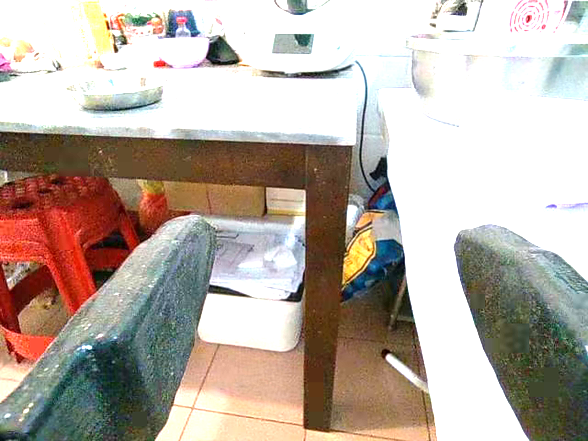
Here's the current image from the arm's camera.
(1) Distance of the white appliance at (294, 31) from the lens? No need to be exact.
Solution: 816 mm
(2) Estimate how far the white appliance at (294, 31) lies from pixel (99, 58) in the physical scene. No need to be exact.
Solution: 536 mm
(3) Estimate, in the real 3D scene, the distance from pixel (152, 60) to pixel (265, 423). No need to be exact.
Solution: 966 mm
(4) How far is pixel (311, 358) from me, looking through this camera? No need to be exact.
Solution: 737 mm
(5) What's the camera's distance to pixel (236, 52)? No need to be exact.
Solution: 1029 mm
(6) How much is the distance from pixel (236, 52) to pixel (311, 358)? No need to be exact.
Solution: 811 mm
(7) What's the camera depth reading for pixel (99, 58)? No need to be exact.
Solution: 977 mm
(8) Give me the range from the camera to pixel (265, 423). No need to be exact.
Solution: 873 mm
